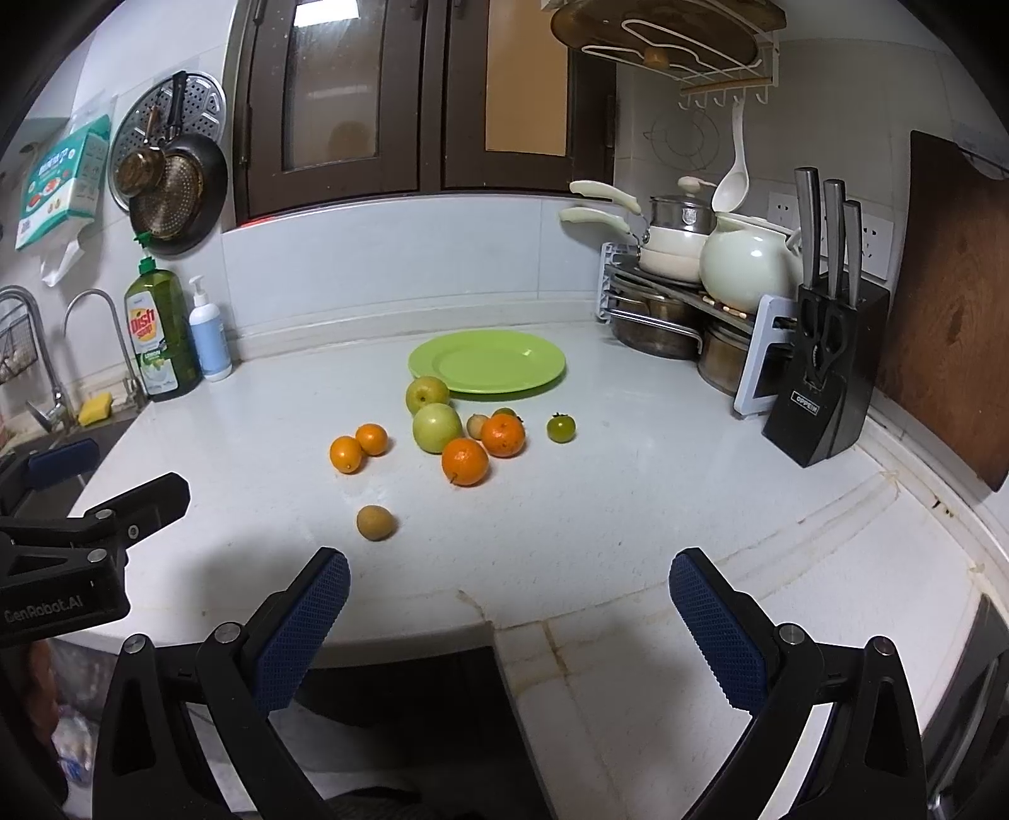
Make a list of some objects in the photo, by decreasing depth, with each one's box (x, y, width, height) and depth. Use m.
1. green plate: [408, 329, 158, 65], 0.568 m
2. green apple: [405, 376, 45, 39], 0.413 m
3. green tomato: [547, 414, 29, 29], 0.396 m
4. green apple: [412, 403, 52, 51], 0.366 m
5. orange fruit: [481, 413, 44, 44], 0.364 m
6. orange fruit: [354, 423, 34, 33], 0.364 m
7. orange fruit: [329, 436, 35, 38], 0.341 m
8. orange fruit: [441, 438, 48, 48], 0.326 m
9. brown round fruit: [356, 505, 40, 36], 0.277 m

